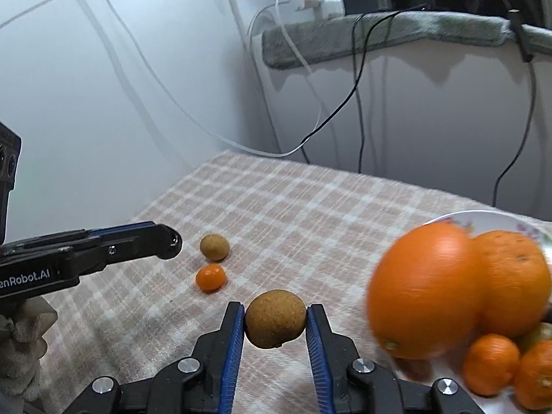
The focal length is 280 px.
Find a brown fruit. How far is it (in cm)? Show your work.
Position in the image: (276, 315)
Endpoints: (275, 290), (275, 347)
Apparent size = 347 − 290 = 57 px
Actual size ≈ 2.4 cm
Depth = focal length × actual size / apparent size = 280 × 2.4 / 57 = 11.8 cm
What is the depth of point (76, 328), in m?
0.259
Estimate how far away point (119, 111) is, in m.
0.354
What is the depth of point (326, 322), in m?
0.104
